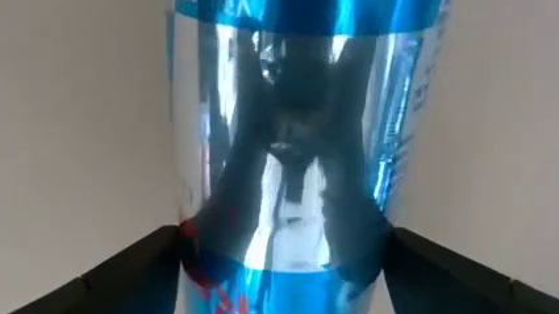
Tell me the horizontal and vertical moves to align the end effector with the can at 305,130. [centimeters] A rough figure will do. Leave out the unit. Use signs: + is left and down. +0, -4
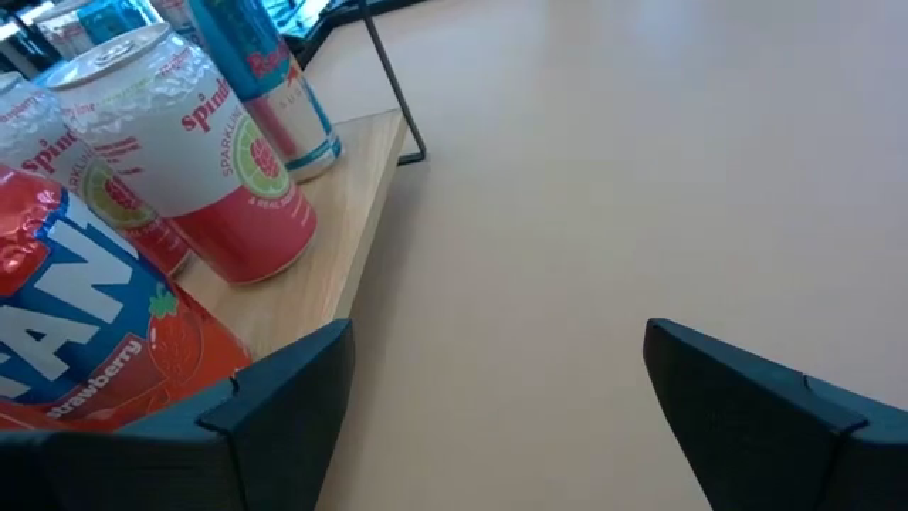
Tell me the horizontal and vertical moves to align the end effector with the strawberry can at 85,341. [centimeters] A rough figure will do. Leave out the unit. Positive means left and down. +13, +2
